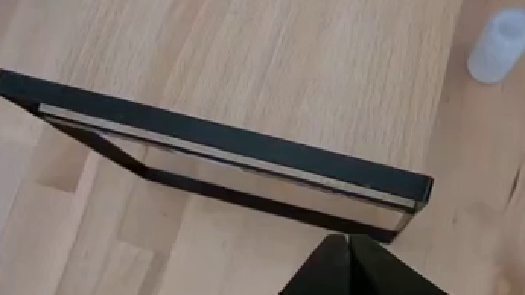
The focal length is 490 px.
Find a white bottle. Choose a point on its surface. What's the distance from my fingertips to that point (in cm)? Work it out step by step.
Where the fingertips would meet: pixel (345, 265), depth ~ 11.0 cm
White bottle: pixel (502, 43), depth ~ 33.6 cm
Forward = object depth - fingertip depth = 33.6 - 11.0 = 22.6 cm
Right of the fingertips ~ 12.9 cm
Down from the fingertips ~ -11.2 cm
Distance = sqrt(forward**2 + right**2 + down**2) = sqrt(22.6**2 + 12.9**2 + (-11.2)**2) = 28.3 cm
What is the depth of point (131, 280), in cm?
37.5
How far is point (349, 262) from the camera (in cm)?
9.1
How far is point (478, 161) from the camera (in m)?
0.376
